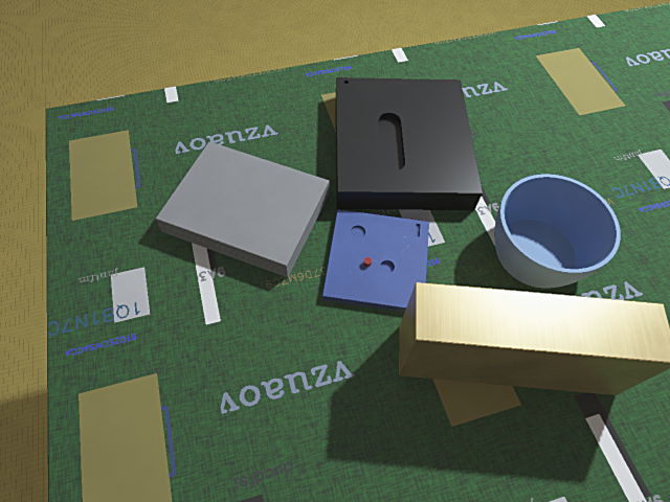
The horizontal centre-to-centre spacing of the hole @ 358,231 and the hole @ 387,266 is 6.2 centimetres.
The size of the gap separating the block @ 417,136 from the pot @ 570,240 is 3.0 centimetres.
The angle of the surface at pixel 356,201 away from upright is 0 degrees.
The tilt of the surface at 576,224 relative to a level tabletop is 73 degrees.
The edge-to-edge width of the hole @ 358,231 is 1.9 centimetres.
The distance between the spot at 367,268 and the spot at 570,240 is 27.6 centimetres.
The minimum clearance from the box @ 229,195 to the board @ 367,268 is 2.3 centimetres.
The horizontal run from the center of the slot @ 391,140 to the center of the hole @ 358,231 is 14.2 centimetres.
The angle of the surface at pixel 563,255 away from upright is 90 degrees.
